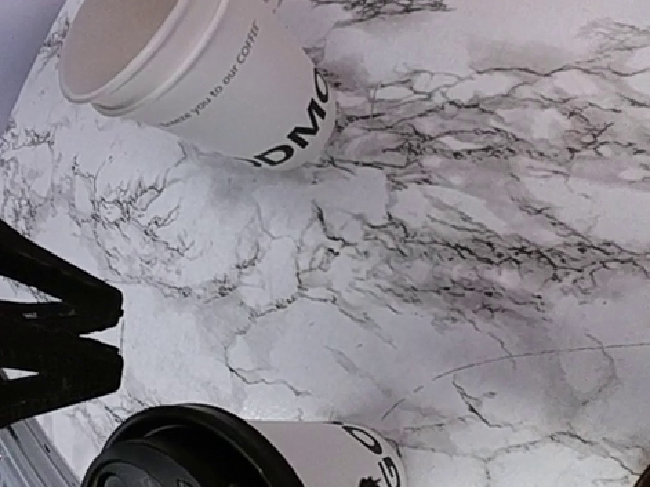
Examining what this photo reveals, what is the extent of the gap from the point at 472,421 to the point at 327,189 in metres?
0.135

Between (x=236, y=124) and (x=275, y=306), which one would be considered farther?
(x=275, y=306)

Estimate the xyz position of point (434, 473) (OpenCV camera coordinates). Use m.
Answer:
(0.049, 0.099, 0.187)

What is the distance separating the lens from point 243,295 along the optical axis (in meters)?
0.259

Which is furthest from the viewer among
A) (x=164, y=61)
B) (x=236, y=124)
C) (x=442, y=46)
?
(x=442, y=46)

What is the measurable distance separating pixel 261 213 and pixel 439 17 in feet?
0.492

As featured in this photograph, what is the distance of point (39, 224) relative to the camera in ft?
1.322

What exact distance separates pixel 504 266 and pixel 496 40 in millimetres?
117

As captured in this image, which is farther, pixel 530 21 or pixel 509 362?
pixel 530 21

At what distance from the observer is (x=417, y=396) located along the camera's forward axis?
0.200m

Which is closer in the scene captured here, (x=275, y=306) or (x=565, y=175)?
(x=565, y=175)

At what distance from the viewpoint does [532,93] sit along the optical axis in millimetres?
206

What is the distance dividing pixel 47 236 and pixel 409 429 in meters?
0.361

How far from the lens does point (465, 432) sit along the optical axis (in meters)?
0.186

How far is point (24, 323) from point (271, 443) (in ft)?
0.227

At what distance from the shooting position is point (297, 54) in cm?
21.3

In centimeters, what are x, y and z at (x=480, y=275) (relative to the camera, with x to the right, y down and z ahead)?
(6.8, 1.3, 20.0)

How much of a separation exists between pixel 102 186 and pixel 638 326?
370 mm

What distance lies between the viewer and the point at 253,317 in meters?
0.253

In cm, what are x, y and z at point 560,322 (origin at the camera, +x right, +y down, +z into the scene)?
(9.7, 3.1, 17.8)

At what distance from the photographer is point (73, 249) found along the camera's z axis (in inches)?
14.09

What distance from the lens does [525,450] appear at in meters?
0.172

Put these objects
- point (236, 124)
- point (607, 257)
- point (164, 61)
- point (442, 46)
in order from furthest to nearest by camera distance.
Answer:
point (442, 46) > point (236, 124) > point (607, 257) > point (164, 61)
